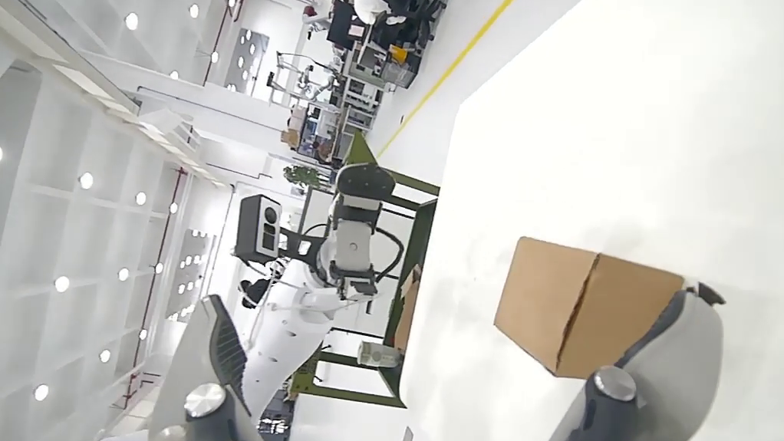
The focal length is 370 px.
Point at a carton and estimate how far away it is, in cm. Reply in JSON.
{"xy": [584, 306], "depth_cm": 22.0}
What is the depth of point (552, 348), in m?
0.230
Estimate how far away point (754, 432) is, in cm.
18.5
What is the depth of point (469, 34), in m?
2.510
